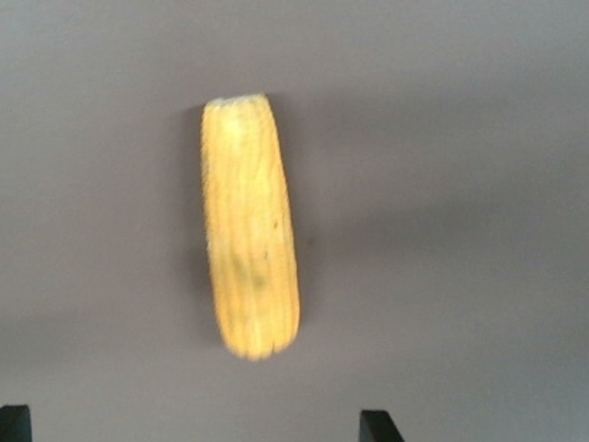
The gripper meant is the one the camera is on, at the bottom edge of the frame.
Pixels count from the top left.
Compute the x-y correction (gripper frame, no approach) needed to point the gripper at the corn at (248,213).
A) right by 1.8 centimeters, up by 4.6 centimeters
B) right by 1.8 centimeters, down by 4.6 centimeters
A)
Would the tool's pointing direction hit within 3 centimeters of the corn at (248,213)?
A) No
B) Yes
A)
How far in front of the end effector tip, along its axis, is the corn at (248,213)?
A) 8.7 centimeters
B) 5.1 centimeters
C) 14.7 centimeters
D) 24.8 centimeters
C)
